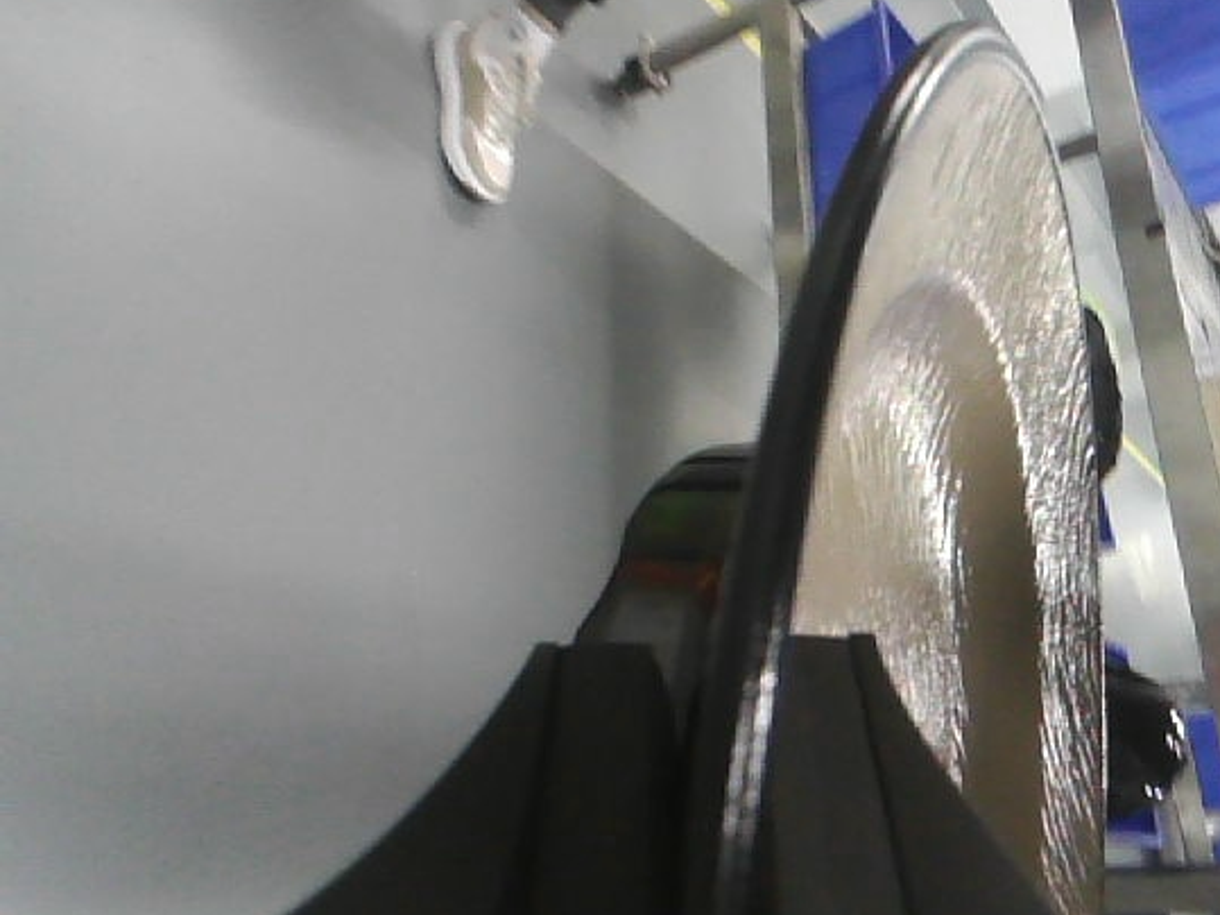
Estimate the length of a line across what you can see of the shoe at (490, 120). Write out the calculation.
True span ≈ 25.6 cm
Edges: (483, 22), (497, 202)
Apparent span = √((497 − 483)² + (202 − 22)²) = 181 px
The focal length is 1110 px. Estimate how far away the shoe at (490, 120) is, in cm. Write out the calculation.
Distance = focal length × true span / apparent span = 1110 × 25.6 / 181 = 157.0 cm
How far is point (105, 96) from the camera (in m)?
1.142
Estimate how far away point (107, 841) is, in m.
0.980
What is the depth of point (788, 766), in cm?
8.6
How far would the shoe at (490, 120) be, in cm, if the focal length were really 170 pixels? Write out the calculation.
Distance = focal length × true span / apparent span = 170 × 25.6 / 181 = 24.0 cm
